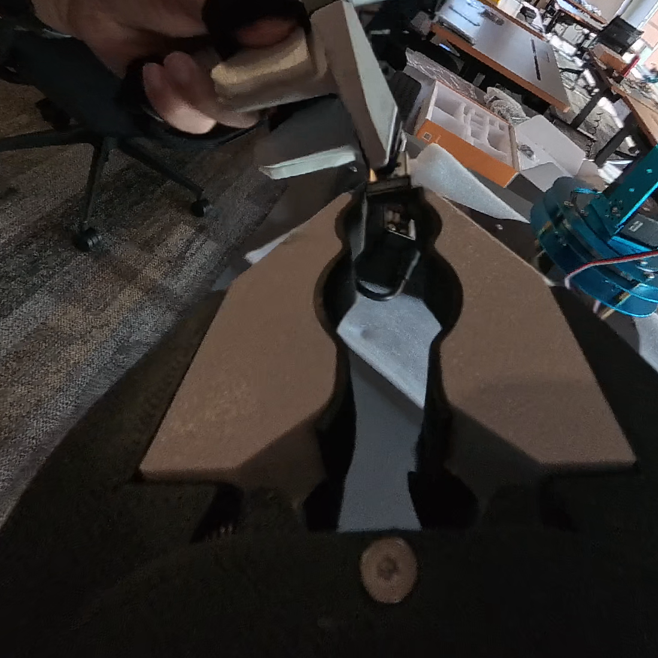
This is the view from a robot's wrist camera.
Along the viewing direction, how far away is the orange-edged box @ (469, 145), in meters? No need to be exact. 1.16
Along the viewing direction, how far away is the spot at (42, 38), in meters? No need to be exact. 1.24
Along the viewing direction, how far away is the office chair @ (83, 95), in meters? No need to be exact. 1.19
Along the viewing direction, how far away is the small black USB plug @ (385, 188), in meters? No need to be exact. 0.14
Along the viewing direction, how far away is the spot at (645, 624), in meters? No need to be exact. 0.05
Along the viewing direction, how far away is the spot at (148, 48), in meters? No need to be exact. 0.21
